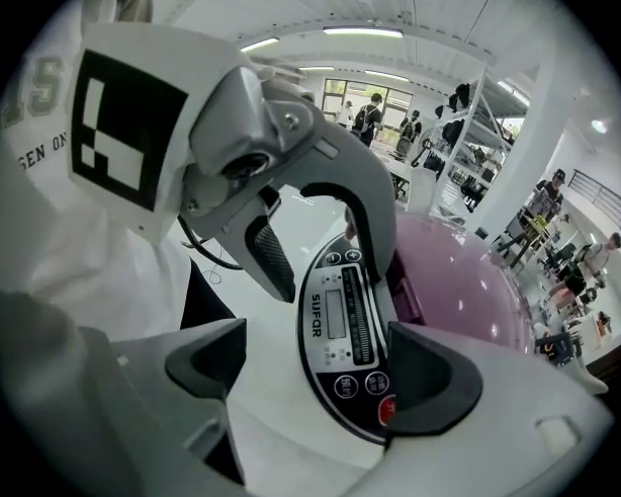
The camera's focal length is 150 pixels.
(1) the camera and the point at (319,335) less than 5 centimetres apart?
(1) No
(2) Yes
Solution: (1) No
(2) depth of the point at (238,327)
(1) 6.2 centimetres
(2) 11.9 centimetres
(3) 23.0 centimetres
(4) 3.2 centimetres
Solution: (1) 6.2 centimetres
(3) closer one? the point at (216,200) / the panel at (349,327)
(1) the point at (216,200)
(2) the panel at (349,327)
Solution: (1) the point at (216,200)
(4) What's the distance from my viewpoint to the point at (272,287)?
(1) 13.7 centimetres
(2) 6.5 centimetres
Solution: (1) 13.7 centimetres
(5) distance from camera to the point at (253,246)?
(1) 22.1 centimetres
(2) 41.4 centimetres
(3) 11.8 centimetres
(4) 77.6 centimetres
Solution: (3) 11.8 centimetres
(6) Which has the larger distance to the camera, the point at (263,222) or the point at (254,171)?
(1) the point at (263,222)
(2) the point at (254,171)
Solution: (1) the point at (263,222)
